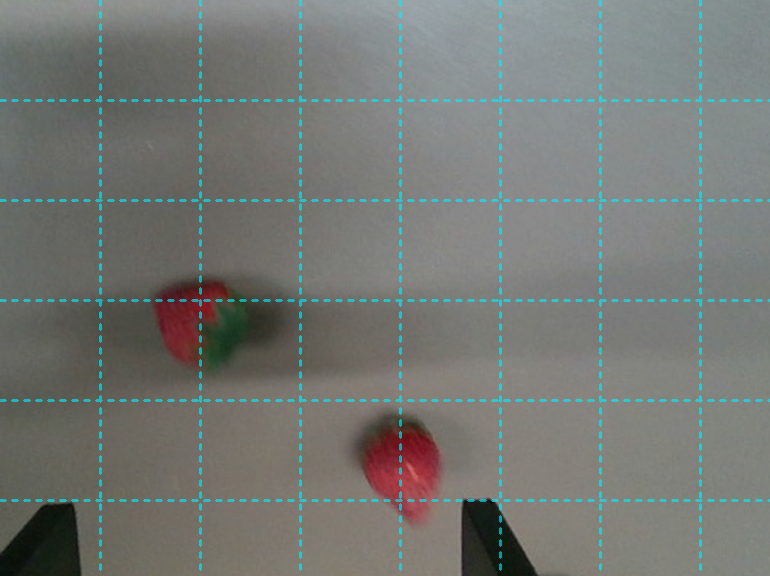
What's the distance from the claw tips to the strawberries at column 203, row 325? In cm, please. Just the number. 8.9
